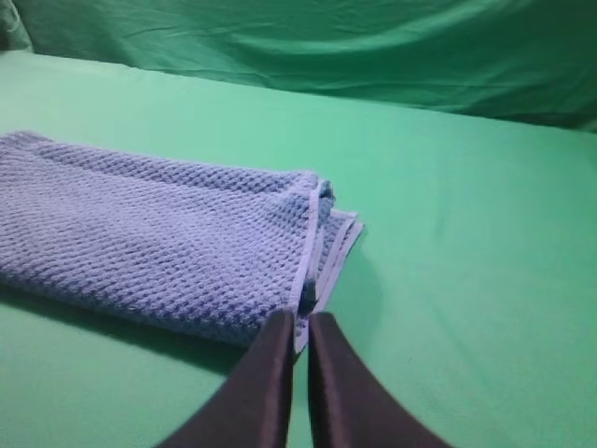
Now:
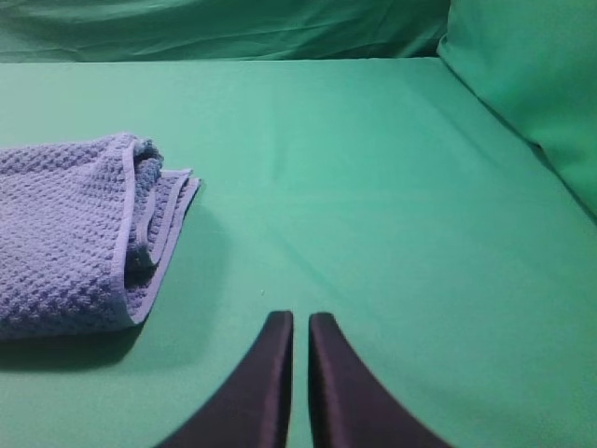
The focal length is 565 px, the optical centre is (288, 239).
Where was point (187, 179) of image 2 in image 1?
[353, 223]
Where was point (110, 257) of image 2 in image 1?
[289, 288]
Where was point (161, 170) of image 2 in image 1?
[332, 209]
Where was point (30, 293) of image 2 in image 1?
[221, 302]
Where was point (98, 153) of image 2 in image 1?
[284, 185]
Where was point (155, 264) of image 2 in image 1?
[316, 300]
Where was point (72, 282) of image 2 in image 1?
[255, 302]
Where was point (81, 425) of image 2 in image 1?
hidden
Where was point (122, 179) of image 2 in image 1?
[306, 218]
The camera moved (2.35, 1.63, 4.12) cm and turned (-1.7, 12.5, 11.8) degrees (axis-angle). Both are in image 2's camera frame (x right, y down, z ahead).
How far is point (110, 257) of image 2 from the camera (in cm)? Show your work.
In image 1: (289, 288)
Lens distortion: small
Without the rotation = (289, 288) rotated by (1.7, -12.5, -11.8) degrees = (173, 284)
Parallax in x = 173 - 110 = 63 px
Pixels from centre = 173 - 288 = -115 px
Depth = (focal length * move right - pixels from centre * move ahead) / parallax = (565 * 2.35 - (-115) * 4.12) / 63 = (1327.75 - (-473.8)) / 63 = 1801.55 / 63 = 28.6 cm
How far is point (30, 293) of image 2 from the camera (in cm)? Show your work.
In image 1: (221, 302)
Lens distortion: small
Without the rotation = (221, 302) rotated by (1.7, -12.5, -11.8) degrees = (106, 314)
Parallax in x = 106 - 30 = 76 px
Pixels from centre = 106 - 288 = -182 px
Depth = (focal length * move right - pixels from centre * move ahead) / parallax = (565 * 2.35 - (-182) * 4.12) / 76 = (1327.75 - (-749.84)) / 76 = 2077.59 / 76 = 27.3 cm
